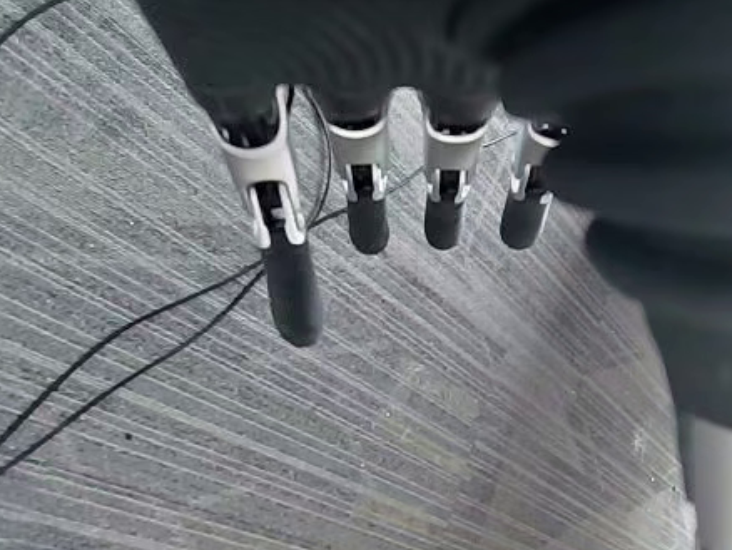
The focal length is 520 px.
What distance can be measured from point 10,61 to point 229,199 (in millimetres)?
247

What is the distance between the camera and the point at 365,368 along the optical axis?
833 mm

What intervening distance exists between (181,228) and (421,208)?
1.312 ft

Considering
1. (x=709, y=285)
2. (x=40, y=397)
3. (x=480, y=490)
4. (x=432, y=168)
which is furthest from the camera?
(x=480, y=490)

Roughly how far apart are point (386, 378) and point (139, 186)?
0.436m

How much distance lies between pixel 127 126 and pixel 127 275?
0.172m

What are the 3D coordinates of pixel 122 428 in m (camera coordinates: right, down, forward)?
(-0.287, 0.186, 0.646)

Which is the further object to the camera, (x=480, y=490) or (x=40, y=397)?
(x=480, y=490)

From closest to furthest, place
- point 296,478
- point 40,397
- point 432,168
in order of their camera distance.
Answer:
point 432,168 < point 40,397 < point 296,478

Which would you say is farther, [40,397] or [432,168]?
[40,397]

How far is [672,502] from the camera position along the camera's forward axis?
4.727ft

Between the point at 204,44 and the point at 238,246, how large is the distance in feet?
2.235

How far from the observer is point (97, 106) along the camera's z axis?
26.45 inches

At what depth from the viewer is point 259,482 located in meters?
0.723

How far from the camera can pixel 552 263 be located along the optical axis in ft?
3.781

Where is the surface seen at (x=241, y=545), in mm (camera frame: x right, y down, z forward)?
(-172, 372, 700)

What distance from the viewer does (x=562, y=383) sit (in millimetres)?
1141

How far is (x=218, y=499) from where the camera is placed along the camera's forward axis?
27.25 inches

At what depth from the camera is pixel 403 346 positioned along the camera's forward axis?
0.880m

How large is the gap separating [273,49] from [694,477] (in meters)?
0.088

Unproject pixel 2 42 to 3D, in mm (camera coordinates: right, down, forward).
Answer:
(-368, -232, 632)

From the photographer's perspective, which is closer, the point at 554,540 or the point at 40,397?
the point at 40,397

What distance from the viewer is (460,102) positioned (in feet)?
0.393
